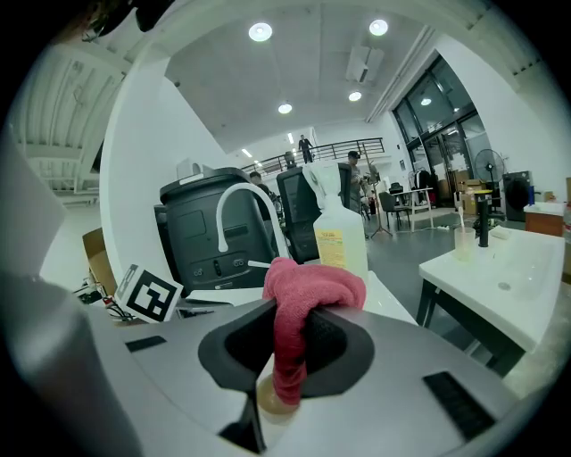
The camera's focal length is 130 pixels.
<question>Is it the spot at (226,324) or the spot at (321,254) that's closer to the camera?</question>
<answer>the spot at (226,324)</answer>
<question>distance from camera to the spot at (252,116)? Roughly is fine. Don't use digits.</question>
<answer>four hundred seventeen centimetres</answer>
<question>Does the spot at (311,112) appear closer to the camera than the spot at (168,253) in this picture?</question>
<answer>nope</answer>
